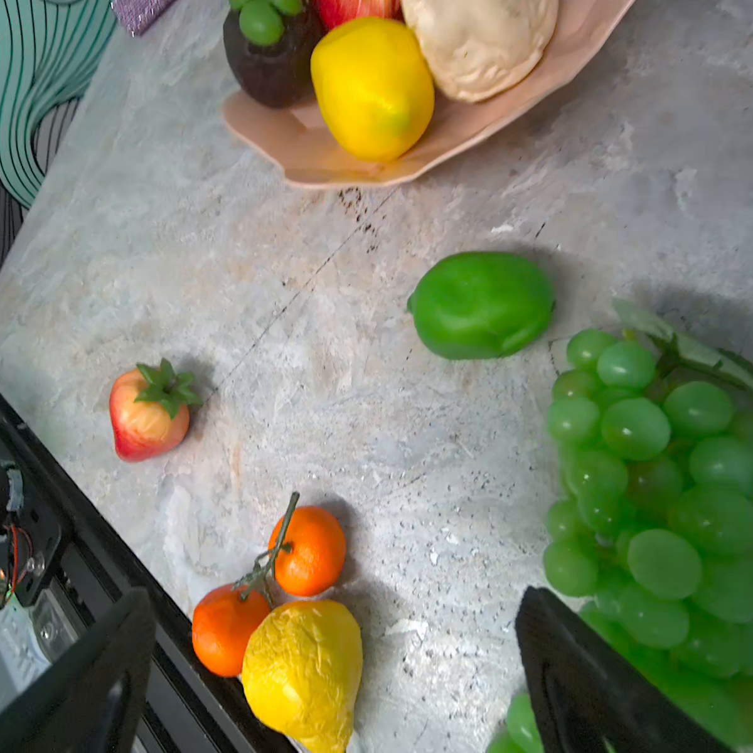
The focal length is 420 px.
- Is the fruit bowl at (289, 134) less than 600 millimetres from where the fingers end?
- yes
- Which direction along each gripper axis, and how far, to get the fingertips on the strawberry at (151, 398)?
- 117 millimetres left, 54 millimetres down and 181 millimetres forward
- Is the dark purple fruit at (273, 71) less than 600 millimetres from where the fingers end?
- yes
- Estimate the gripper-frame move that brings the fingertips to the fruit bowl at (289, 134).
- 26 millimetres left, 92 millimetres up and 256 millimetres forward
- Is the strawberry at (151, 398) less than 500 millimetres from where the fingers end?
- yes
